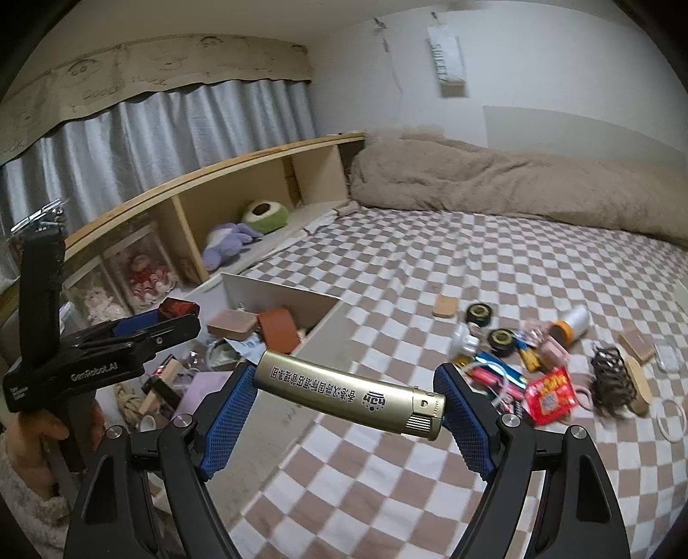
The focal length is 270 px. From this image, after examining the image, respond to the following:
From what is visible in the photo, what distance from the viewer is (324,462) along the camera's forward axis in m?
0.255

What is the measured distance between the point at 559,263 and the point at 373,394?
0.628 m

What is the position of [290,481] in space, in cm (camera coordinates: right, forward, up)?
(-6.1, 23.5, -20.3)

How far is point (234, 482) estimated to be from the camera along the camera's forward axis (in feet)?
0.632

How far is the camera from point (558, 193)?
0.631 metres

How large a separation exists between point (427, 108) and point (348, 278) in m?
0.957

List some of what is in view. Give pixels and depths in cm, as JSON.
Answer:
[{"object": "gold lighter", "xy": [348, 394], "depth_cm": 9.5}]

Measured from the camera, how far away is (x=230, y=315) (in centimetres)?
39.9

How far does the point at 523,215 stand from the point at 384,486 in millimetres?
881

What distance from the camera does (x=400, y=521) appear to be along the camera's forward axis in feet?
0.590

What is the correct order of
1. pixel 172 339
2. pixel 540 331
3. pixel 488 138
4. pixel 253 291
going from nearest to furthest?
pixel 172 339 → pixel 540 331 → pixel 253 291 → pixel 488 138

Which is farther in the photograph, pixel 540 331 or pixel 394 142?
pixel 394 142

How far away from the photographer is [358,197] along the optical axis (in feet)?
3.280

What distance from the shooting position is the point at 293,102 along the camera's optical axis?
1071 millimetres

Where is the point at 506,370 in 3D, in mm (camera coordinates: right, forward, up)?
(209, 292, -96)

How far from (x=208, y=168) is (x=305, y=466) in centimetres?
65.0

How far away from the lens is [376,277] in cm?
58.2

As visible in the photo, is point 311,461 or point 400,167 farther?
point 400,167
